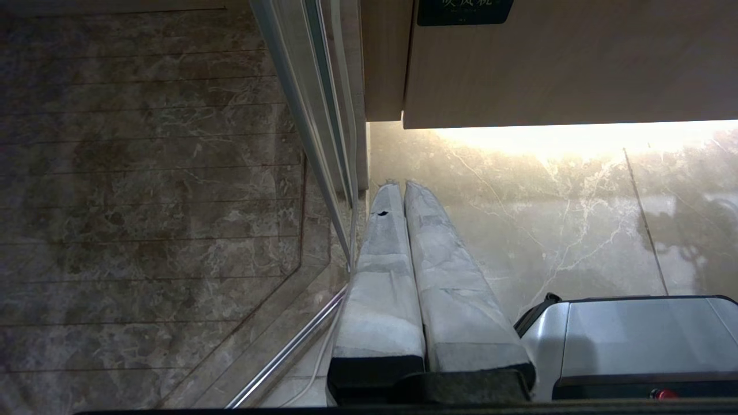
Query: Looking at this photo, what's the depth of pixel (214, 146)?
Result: 89.3 cm
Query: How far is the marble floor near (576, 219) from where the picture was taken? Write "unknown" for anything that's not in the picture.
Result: 80.9 cm
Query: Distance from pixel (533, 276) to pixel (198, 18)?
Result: 111.5 cm
